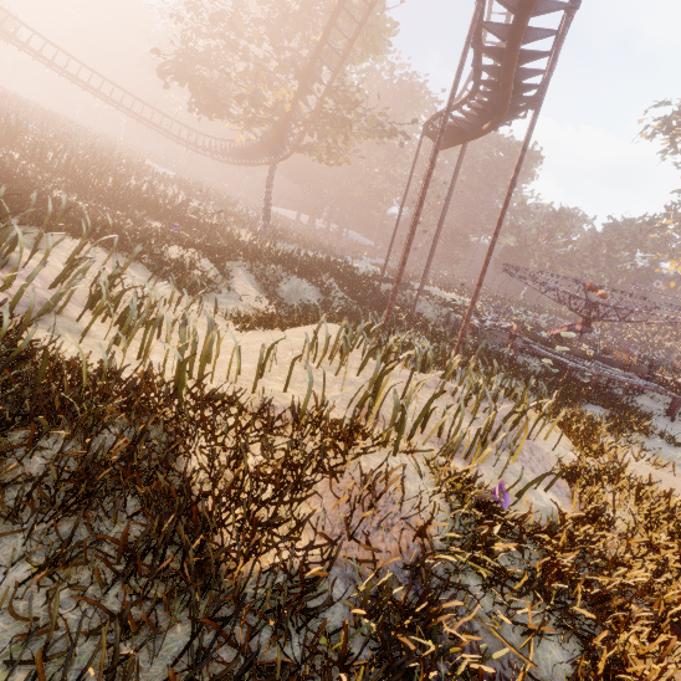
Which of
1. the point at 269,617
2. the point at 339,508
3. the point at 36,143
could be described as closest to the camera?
the point at 269,617

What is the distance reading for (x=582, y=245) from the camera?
68614mm

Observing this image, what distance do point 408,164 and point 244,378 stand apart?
7994 cm

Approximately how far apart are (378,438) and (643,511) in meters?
5.21

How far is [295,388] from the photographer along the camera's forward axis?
23.1 ft

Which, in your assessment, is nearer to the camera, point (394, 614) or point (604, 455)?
point (394, 614)

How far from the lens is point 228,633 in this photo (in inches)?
114

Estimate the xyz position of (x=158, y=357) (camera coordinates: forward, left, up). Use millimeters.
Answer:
(7440, 3315, -281)

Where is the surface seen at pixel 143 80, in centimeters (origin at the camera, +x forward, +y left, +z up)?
(7672, 3855, 5121)

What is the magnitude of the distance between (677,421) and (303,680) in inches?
706

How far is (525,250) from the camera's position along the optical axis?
59.4m

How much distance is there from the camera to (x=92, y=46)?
70.4 metres

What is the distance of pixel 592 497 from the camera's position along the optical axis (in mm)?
7339

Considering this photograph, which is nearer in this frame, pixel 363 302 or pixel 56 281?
pixel 56 281

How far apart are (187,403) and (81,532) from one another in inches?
77.9

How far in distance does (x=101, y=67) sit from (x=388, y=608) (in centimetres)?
10065

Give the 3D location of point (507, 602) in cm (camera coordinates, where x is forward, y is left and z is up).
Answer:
(413, -170, -264)

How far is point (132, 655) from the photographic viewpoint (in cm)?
248

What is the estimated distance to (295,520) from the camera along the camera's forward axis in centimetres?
393

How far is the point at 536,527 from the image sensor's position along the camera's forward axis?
5.71 metres

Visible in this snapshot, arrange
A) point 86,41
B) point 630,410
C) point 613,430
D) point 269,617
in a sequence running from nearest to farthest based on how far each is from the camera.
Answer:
point 269,617, point 613,430, point 630,410, point 86,41

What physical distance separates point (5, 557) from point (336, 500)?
8.76 ft

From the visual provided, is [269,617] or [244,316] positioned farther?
[244,316]
